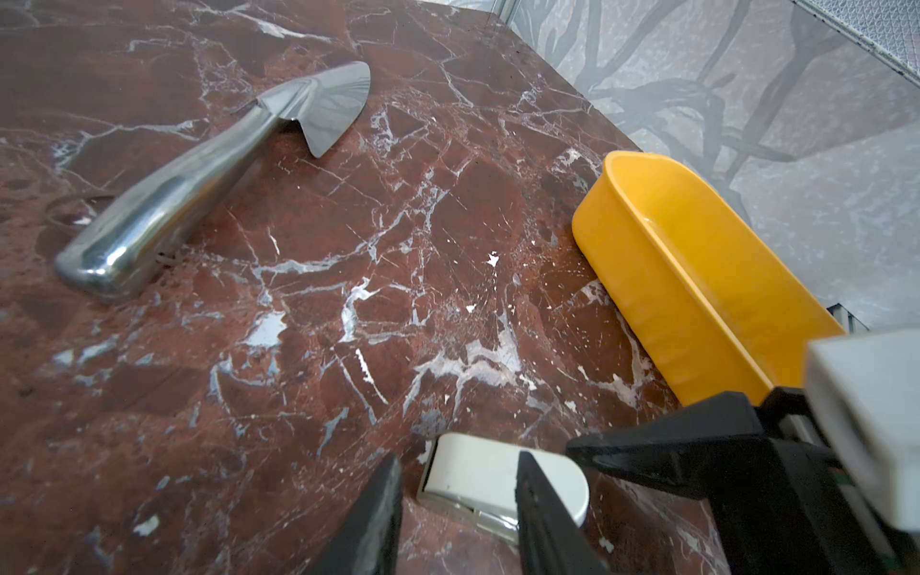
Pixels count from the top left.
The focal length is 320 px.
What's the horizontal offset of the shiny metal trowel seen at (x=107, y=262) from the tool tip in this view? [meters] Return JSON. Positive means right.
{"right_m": -0.142}

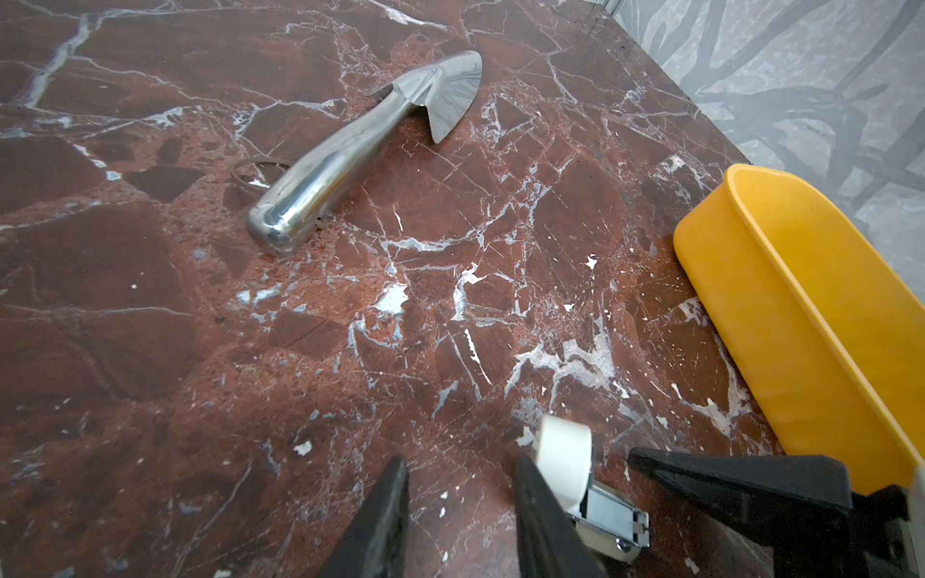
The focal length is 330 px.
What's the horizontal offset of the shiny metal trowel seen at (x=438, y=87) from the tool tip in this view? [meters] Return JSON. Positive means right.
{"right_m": -0.013}

